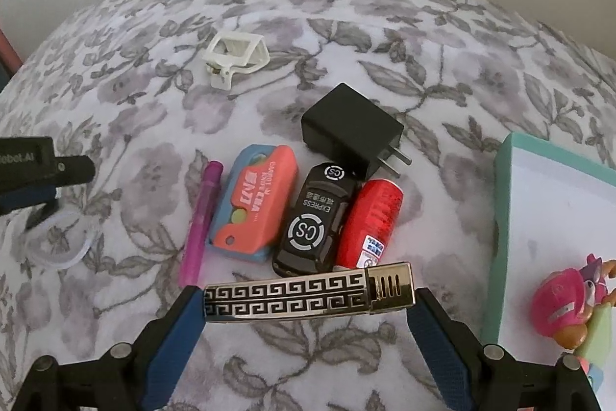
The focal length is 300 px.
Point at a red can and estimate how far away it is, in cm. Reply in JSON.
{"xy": [367, 232], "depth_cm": 14.9}
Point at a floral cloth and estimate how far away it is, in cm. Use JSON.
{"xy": [318, 409], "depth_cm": 13.2}
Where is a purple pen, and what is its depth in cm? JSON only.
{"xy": [209, 181], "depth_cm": 18.1}
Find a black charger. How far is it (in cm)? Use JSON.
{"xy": [346, 127], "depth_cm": 17.1}
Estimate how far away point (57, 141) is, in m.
0.251
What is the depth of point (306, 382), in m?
0.139
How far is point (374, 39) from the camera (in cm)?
23.2
